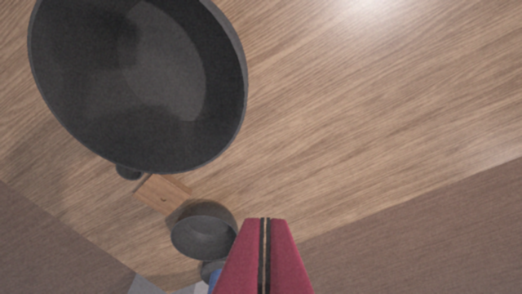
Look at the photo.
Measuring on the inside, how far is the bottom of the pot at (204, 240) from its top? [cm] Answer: 4 cm
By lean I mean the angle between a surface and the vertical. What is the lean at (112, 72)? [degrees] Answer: 12°
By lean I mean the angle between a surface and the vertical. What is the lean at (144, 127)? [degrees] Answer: 7°
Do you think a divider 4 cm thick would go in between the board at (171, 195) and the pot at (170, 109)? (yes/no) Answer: Yes
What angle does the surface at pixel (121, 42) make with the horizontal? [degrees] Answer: 1°
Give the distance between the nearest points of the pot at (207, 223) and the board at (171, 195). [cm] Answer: 1 cm
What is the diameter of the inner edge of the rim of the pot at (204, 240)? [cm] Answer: 10 cm
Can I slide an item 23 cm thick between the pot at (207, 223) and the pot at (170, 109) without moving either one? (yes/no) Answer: No
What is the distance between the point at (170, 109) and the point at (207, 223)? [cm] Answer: 20 cm
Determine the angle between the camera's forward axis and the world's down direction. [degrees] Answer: 30°
